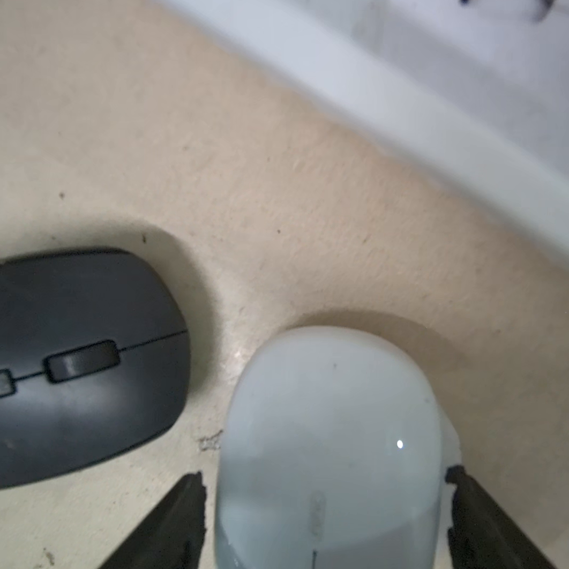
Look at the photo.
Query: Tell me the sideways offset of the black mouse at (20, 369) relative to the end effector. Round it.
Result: That's 8 cm left.
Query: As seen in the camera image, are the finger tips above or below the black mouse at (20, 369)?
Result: The finger tips appear below the black mouse at (20, 369) in the camera image.
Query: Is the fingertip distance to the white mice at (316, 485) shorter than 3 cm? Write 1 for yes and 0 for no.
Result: 1
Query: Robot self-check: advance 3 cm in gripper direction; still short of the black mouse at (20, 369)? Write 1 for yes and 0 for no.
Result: 0
